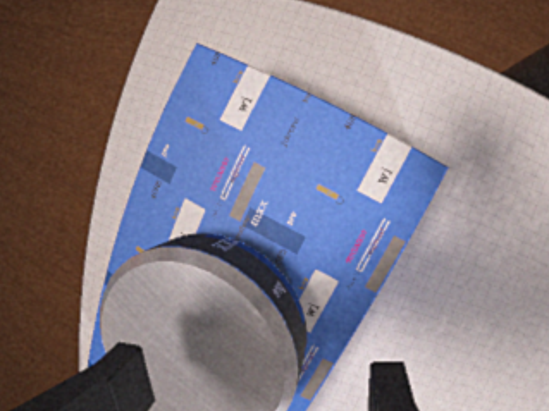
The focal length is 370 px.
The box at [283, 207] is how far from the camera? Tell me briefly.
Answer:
The scene depth at the box at [283, 207] is 5.8 inches.
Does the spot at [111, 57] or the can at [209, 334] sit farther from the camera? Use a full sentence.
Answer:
Of the spot at [111, 57] and the can at [209, 334], the more remote from the camera is the spot at [111, 57].
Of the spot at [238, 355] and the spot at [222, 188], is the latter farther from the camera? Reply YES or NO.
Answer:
YES.
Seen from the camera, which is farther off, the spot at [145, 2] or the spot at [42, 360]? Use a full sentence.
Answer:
For the spot at [145, 2] versus the spot at [42, 360], the deeper object is the spot at [42, 360].
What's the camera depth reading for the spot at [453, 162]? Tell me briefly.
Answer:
The scene depth at the spot at [453, 162] is 7.9 inches.
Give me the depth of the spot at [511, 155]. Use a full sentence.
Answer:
From where the picture was taken, the spot at [511, 155] is about 7.6 inches away.
